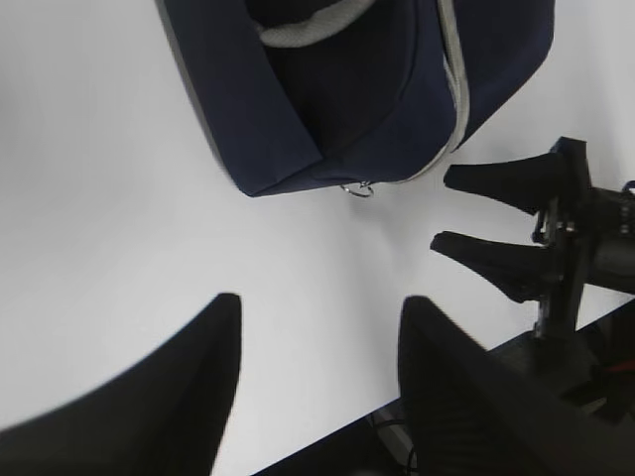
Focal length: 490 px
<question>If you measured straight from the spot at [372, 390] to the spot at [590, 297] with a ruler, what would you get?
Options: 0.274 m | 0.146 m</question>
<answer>0.274 m</answer>
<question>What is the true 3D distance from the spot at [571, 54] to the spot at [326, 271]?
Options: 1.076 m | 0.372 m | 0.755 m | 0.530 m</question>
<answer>0.372 m</answer>
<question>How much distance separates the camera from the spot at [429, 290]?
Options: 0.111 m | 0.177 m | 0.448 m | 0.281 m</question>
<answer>0.448 m</answer>
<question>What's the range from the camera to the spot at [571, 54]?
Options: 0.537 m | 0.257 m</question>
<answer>0.537 m</answer>
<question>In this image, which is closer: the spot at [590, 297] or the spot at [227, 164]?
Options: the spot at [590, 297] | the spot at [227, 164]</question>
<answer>the spot at [227, 164]</answer>
